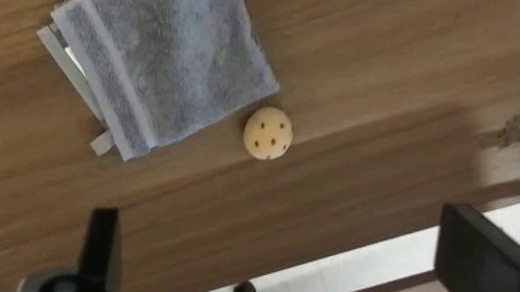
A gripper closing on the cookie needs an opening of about 50 millimetres.
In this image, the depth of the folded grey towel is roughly 547 millimetres.
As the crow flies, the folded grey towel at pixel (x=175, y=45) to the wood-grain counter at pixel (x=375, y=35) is 195 millimetres.
